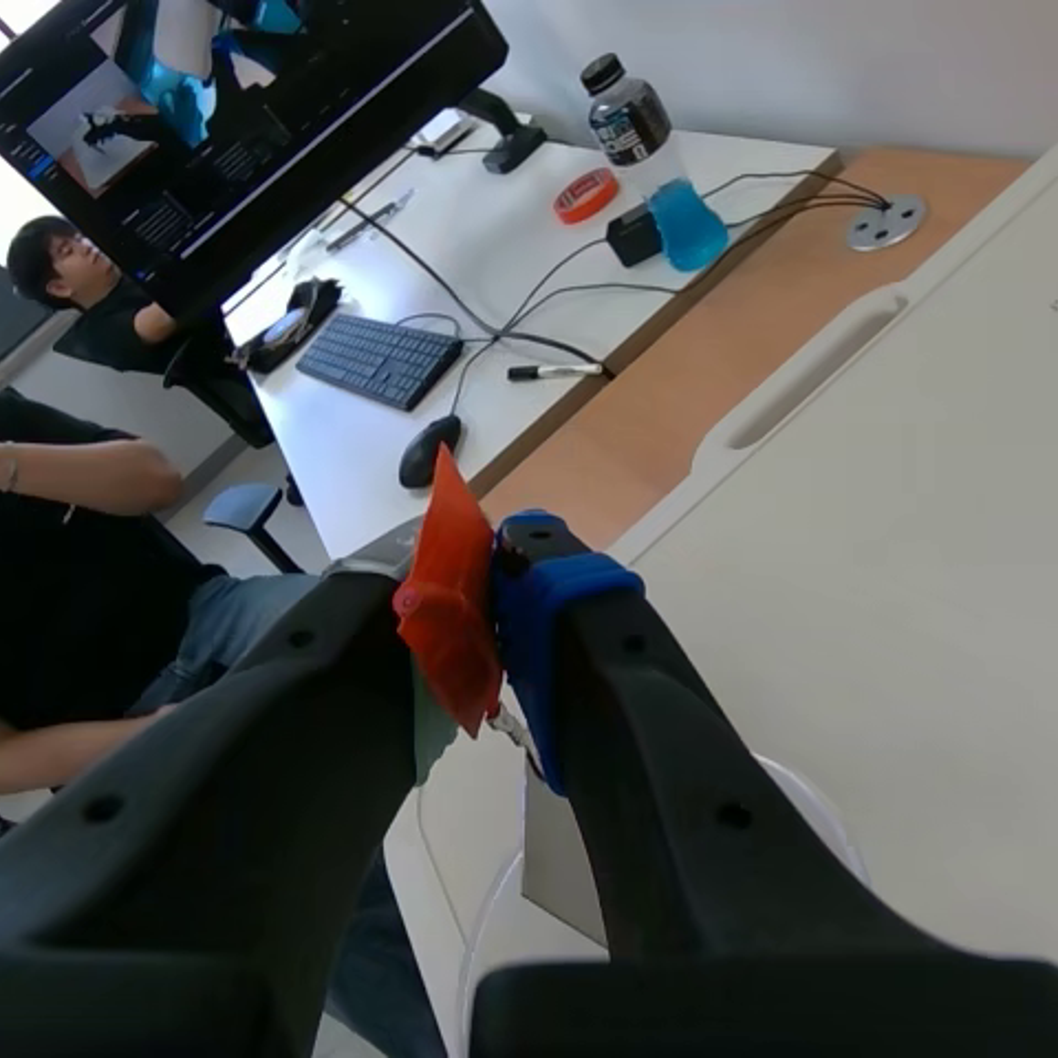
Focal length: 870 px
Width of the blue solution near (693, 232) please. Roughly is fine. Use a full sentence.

The real-world width of the blue solution near (693, 232) is close to 55 mm.

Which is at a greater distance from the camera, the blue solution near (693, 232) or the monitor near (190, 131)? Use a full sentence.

Of the blue solution near (693, 232) and the monitor near (190, 131), the one with the larger depth is the monitor.

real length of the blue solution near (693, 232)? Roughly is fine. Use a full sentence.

The span of the blue solution near (693, 232) along its longest direction is 92 mm.

